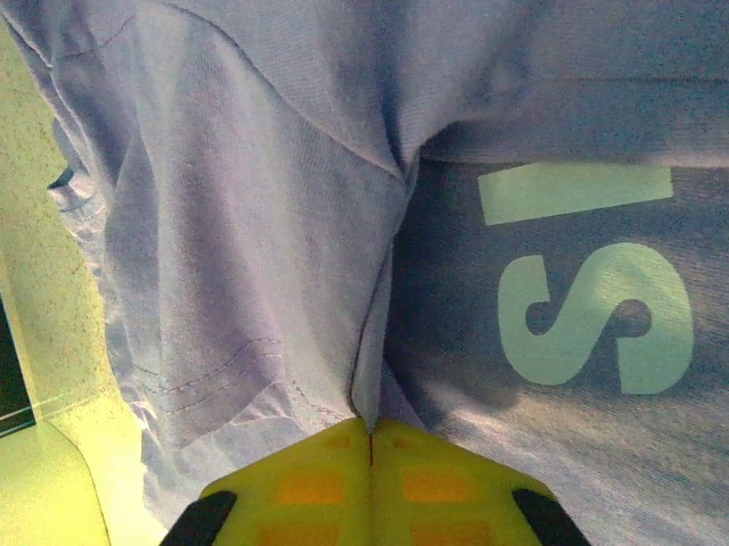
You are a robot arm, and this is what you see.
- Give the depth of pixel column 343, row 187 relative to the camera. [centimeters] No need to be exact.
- Around 8 cm.
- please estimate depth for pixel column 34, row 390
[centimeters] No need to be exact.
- Around 42 cm.
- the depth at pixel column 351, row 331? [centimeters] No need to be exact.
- Around 9 cm.
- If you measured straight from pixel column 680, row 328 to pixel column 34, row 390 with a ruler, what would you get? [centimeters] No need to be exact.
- Around 51 cm.
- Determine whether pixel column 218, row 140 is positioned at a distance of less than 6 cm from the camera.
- No.
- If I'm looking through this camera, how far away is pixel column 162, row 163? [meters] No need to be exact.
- Around 0.11 m.
